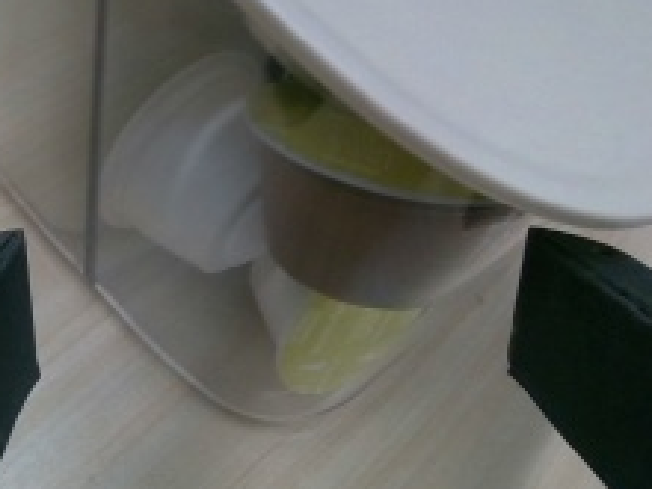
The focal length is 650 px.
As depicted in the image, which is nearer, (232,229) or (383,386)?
(232,229)

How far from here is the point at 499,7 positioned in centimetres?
11.0

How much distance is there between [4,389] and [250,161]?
0.068 m

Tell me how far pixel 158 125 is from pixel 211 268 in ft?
0.126

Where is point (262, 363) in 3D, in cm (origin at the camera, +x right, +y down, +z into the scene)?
(-1.8, 3.3, 17.8)

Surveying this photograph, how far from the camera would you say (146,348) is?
173 mm

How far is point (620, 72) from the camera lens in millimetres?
116

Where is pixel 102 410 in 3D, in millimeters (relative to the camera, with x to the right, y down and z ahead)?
(-57, 43, 159)

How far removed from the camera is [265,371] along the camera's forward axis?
0.177 m

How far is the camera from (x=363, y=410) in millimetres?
186

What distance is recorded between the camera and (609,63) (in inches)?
4.54

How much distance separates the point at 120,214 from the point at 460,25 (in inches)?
3.28

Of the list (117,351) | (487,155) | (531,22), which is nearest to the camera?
(487,155)

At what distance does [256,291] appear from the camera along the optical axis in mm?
168

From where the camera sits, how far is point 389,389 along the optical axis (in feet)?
0.632

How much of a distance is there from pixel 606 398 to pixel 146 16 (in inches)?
3.42

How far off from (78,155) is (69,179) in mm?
12

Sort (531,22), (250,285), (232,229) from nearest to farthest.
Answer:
(531,22)
(232,229)
(250,285)

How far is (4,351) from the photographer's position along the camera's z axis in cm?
8.2

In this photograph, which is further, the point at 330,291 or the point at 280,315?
the point at 280,315

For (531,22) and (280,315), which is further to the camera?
(280,315)

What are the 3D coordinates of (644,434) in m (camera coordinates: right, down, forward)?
(0.035, 0.021, 0.080)
